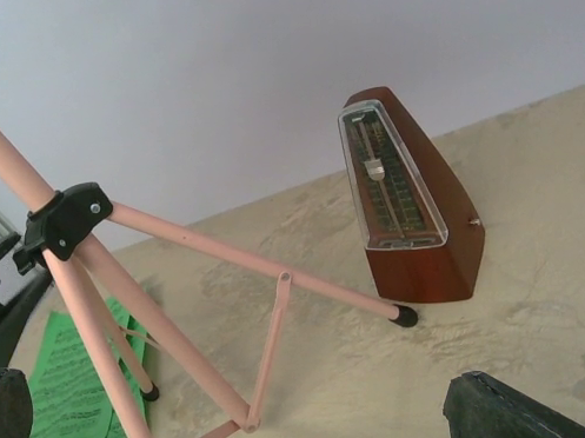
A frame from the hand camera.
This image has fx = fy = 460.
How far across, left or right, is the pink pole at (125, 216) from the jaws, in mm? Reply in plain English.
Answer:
Roughly 74mm left.
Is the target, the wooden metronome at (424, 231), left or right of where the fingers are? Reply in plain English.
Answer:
Right for the wooden metronome.
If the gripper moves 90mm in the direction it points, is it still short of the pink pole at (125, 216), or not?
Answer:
yes
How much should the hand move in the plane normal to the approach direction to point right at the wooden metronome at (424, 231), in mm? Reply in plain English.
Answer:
Go 164mm right and 103mm down.
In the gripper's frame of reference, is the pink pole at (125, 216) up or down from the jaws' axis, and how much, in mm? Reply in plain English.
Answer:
Move 47mm down.
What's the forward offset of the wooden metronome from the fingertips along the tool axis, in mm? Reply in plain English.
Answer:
301mm in the pointing direction.
